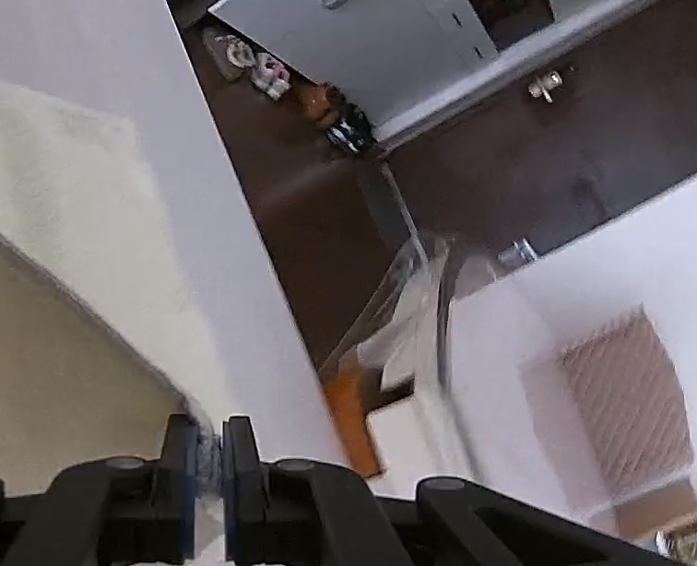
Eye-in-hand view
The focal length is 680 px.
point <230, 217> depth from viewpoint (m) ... 0.5
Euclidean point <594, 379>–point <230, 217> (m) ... 1.4
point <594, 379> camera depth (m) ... 1.7
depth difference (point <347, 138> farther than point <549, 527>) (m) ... 3.2
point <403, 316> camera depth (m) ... 0.6
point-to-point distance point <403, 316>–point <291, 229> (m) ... 1.8
